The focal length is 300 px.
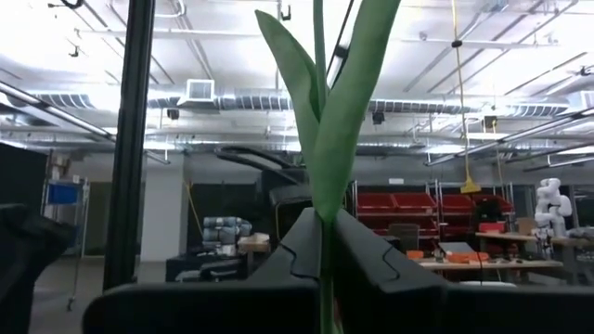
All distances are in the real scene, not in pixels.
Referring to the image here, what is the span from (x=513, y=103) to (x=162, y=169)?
531.2 cm

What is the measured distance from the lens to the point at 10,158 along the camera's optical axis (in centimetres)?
215.5

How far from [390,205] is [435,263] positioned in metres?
1.404

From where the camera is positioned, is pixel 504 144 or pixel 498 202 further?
pixel 504 144

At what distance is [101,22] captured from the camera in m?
2.886

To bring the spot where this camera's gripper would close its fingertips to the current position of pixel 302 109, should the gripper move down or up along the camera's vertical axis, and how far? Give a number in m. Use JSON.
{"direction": "up", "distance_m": 0.040}

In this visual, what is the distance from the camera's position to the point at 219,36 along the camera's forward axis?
3.041m

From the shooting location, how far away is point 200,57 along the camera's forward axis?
11.204 feet

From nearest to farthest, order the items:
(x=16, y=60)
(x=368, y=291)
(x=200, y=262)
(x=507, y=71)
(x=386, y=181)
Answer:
1. (x=368, y=291)
2. (x=200, y=262)
3. (x=16, y=60)
4. (x=507, y=71)
5. (x=386, y=181)

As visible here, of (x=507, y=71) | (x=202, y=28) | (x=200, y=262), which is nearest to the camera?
(x=200, y=262)

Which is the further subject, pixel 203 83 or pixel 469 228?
pixel 469 228

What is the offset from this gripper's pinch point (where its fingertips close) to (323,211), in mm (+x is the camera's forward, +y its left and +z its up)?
(-10, 2, 4)

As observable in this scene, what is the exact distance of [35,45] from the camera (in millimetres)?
3082

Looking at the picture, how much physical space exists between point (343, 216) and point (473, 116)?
17.081 ft

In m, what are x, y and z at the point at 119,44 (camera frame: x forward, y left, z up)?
(3.120, 1.885, 1.308)

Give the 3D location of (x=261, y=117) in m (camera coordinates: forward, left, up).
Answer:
(4.589, 0.572, 0.782)

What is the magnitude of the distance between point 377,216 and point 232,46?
9.393 feet

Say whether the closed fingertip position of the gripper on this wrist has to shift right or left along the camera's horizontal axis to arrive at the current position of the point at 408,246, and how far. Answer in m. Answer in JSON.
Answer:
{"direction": "right", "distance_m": 1.360}

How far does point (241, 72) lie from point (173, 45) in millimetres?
827

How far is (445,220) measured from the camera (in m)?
4.237

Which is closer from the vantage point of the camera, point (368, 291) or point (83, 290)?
point (368, 291)

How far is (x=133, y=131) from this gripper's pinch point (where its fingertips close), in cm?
51.5

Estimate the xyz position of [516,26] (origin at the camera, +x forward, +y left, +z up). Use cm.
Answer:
(311.1, -228.5, 149.0)

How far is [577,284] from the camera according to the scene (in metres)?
2.895

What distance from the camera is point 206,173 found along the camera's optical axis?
475.1cm

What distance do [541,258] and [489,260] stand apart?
23.95 inches

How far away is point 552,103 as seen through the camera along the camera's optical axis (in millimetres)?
4087
